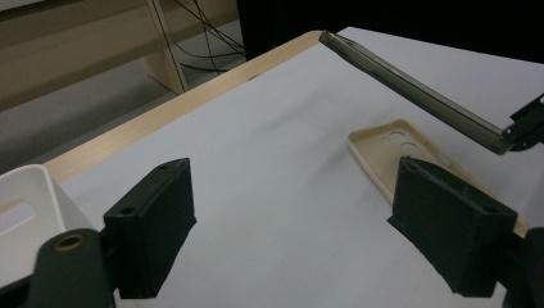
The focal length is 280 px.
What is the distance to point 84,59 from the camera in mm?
1351

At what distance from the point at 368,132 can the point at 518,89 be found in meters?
0.222

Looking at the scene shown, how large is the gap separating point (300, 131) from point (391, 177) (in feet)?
0.404

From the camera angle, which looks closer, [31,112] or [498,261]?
[498,261]

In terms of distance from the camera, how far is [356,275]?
216 millimetres

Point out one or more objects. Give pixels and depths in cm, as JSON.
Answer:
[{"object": "dark case", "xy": [411, 87], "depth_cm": 20.0}, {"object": "beige case", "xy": [377, 150], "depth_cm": 31.1}]

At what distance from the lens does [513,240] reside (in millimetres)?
65

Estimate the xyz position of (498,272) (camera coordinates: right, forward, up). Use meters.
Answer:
(0.055, 0.067, -0.028)

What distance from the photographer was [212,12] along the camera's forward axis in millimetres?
1621

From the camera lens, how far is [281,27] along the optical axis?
1.416 m

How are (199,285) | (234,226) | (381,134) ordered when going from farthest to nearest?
1. (381,134)
2. (234,226)
3. (199,285)

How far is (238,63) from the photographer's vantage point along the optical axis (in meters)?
2.011

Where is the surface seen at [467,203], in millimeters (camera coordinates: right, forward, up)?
(49, 69, -12)

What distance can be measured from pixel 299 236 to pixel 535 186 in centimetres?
22.5

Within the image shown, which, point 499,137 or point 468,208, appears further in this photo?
point 499,137

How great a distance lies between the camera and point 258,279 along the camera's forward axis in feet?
0.728

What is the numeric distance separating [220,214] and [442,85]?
353mm

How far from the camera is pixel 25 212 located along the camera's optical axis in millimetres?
299
